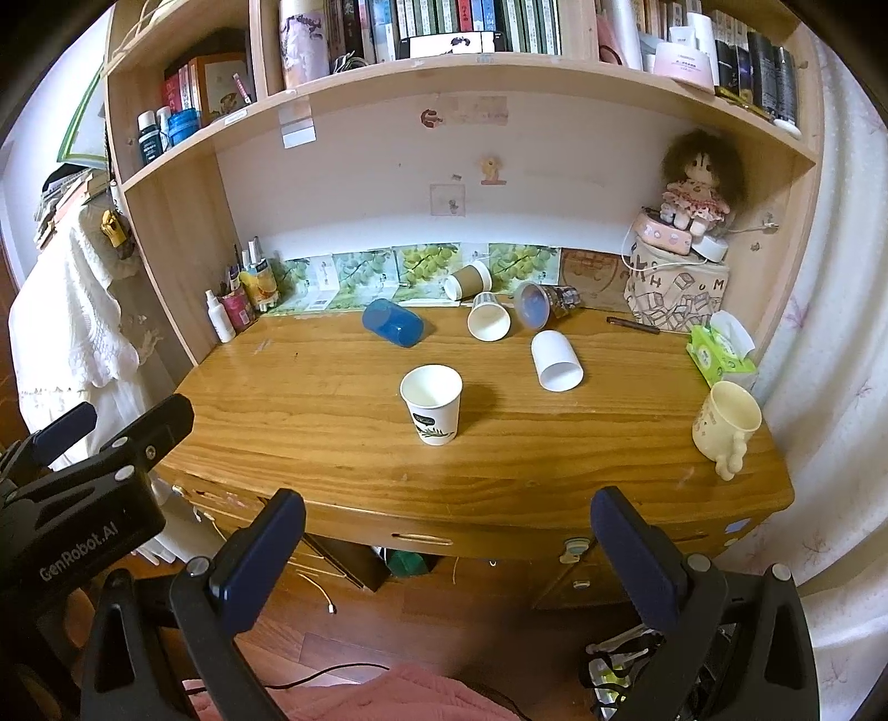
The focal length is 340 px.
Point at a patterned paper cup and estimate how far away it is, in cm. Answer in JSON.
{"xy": [489, 316], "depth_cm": 57.7}
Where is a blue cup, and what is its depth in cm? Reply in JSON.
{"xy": [393, 323], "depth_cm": 57.4}
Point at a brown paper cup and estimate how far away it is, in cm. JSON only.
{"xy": [468, 280], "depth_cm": 66.8}
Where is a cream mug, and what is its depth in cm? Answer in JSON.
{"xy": [726, 425], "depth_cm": 32.6}
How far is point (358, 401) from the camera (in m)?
0.510
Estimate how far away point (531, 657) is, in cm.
74.4
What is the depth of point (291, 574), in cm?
95.4
